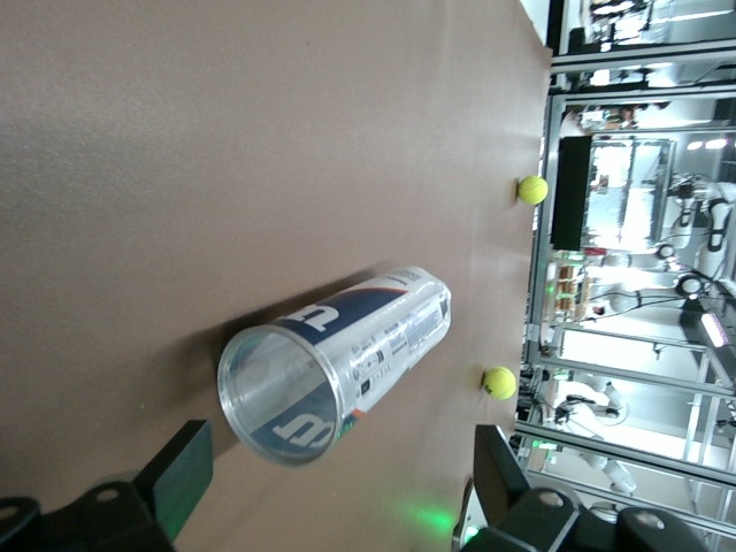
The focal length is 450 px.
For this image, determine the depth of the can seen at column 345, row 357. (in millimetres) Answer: roughly 236 millimetres
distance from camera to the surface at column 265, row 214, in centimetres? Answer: roughly 26.1 centimetres
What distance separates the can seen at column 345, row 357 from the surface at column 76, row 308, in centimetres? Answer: roughly 12.3 centimetres
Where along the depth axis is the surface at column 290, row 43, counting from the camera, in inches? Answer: roughly 10.3 inches
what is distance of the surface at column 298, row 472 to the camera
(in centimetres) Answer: roughly 32.4 centimetres
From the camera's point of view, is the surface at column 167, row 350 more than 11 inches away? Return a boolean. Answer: false
